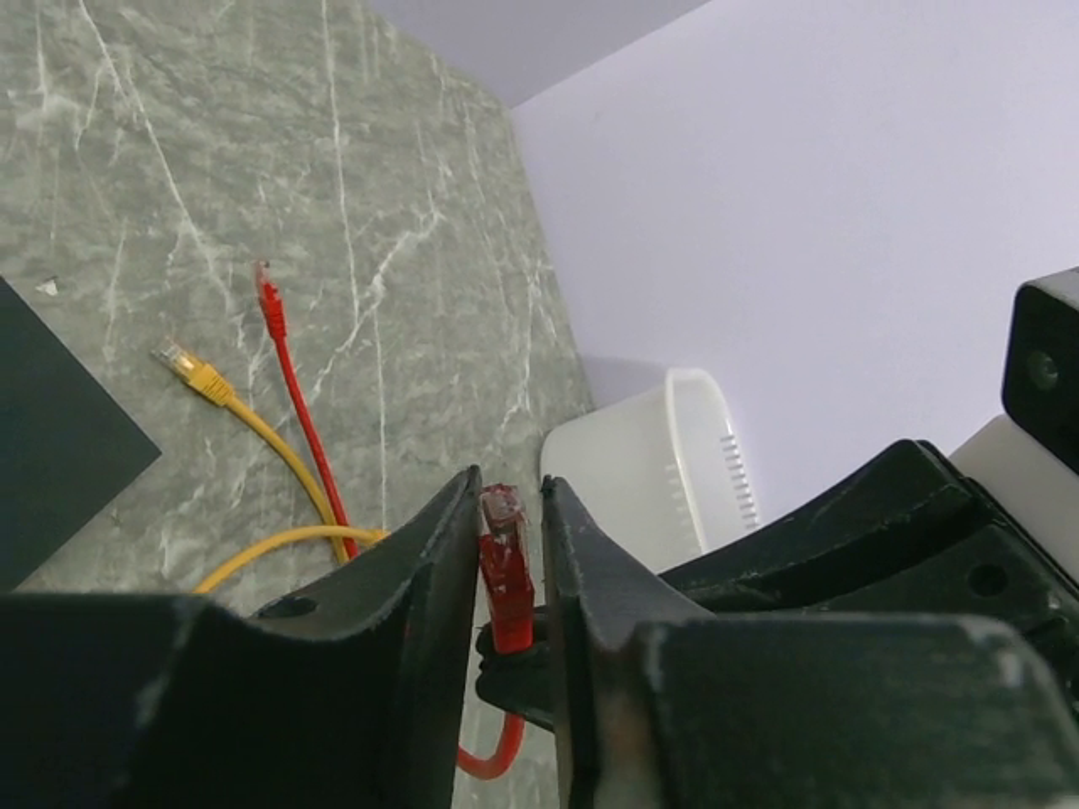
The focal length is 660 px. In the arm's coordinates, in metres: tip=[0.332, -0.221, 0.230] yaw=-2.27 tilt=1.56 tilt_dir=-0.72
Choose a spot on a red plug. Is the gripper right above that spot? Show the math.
Red plug: at (503, 558)
Where the gripper would land: (12, 640)
Offset right in the picture: about -0.003 m
Offset up in the picture: about -0.020 m (measured in the arm's xy plane; from this camera angle, the point appears above the landing spot)
Picture right, in the arm's axes = (cos(yaw), sin(yaw)) = (cos(-2.27), sin(-2.27)) = (-0.644, -0.765)
Picture up, in the arm's axes = (-sin(yaw), cos(yaw)) = (0.765, -0.644)
Move = offset right * picture right + offset up * picture up = -0.003 * (-0.644, -0.765) + (-0.020) * (0.765, -0.644) = (-0.013, 0.015) m
Goal = tip + move = (0.332, -0.221) + (-0.013, 0.015) = (0.319, -0.206) m
Distance to move = sqrt((-0.013)^2 + 0.015^2) = 0.01985 m
Lined up (within 0.02 m)? 0.01985 < 0.02, so yes
